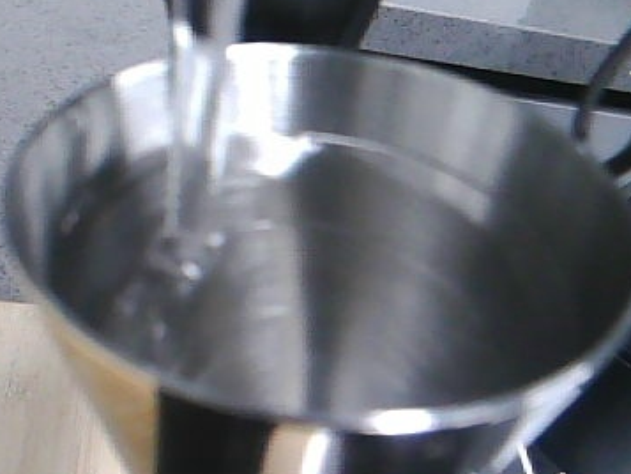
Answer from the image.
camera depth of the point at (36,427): 0.279 m.
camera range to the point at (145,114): 0.100 m.
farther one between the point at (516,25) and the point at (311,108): The point at (516,25).
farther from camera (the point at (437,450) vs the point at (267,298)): The point at (267,298).
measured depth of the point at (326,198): 0.117 m.
